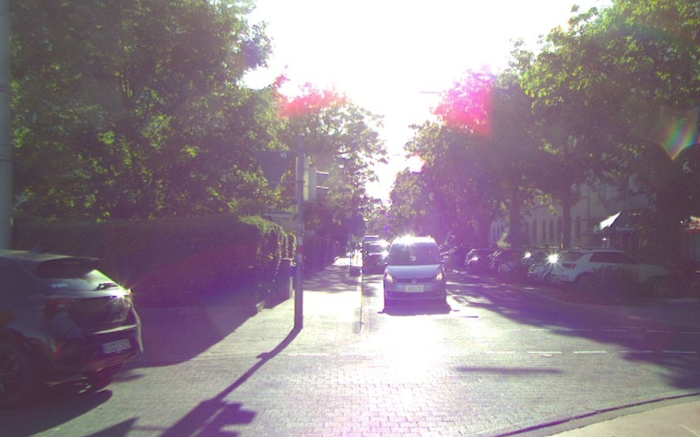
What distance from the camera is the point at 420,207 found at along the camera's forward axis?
70083 mm

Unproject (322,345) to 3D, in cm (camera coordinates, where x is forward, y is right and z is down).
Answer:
(1005, -43, 193)

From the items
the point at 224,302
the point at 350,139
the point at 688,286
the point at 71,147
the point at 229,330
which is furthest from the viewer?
the point at 350,139

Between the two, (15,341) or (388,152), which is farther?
(388,152)

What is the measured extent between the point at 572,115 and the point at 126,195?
1356 cm

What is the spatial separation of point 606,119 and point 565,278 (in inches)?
202

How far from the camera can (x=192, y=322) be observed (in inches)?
473

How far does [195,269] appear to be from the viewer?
43.4 feet

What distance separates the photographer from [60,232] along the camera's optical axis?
12.9m

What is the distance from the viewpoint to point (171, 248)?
42.2 ft

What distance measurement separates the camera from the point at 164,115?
19.0 m

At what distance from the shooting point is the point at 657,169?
18.7 meters

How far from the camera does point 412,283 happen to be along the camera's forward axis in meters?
16.9

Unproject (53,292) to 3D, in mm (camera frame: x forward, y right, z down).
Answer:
(6094, -2758, 673)

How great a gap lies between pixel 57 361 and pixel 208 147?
12880 mm

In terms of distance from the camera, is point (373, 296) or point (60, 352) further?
point (373, 296)

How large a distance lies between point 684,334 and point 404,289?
25.0 ft

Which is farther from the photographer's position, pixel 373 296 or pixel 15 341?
pixel 373 296

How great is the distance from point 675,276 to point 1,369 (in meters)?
17.9

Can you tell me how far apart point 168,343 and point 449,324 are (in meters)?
5.38

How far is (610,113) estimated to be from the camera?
19594 millimetres

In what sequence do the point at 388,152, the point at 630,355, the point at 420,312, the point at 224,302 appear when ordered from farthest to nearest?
the point at 388,152, the point at 420,312, the point at 224,302, the point at 630,355

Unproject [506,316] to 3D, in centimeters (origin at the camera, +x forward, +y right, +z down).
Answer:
(1365, 340, 204)
